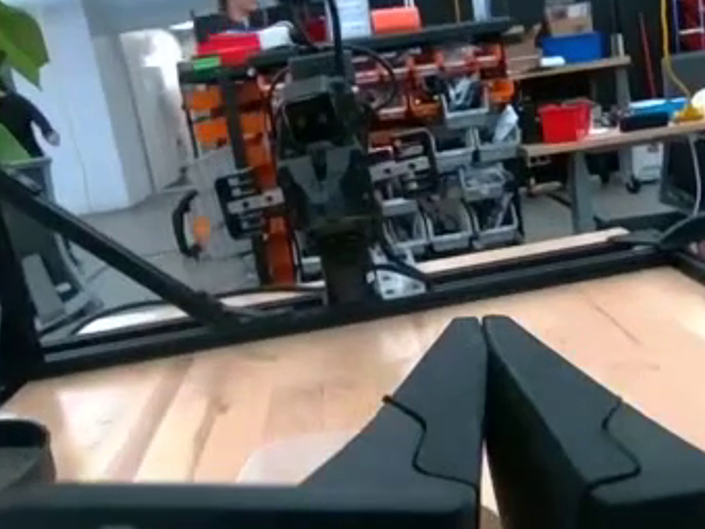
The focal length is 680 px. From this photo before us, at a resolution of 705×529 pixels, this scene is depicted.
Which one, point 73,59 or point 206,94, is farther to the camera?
point 73,59

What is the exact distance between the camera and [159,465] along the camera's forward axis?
1.763 ft

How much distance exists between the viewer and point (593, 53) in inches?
140.14

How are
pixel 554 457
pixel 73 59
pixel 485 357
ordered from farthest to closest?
pixel 73 59
pixel 485 357
pixel 554 457

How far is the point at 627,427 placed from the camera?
6.6 cm

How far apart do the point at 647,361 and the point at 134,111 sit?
5134 mm

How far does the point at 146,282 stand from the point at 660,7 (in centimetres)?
389.1

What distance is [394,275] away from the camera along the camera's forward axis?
795 mm

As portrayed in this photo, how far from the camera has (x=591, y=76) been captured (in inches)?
141.35

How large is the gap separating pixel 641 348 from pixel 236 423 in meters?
0.350

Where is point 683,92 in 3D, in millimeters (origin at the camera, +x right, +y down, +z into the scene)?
(1404, -728, 2697)

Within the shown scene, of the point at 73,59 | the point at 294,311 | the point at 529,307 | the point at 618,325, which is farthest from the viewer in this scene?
the point at 73,59

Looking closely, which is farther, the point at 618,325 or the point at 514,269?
the point at 514,269

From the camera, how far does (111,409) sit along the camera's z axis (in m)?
0.652

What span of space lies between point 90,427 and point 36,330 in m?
0.208

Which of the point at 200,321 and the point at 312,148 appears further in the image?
the point at 200,321

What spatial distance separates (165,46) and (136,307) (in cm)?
466.3

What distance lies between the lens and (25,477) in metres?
0.356

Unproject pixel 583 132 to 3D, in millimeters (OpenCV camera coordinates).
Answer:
(853, -488, 2393)

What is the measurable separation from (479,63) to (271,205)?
185.3 cm

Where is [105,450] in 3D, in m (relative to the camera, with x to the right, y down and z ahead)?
(-0.200, 0.151, 0.577)

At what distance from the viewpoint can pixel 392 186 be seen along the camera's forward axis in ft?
1.901

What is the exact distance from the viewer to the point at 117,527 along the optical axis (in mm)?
37
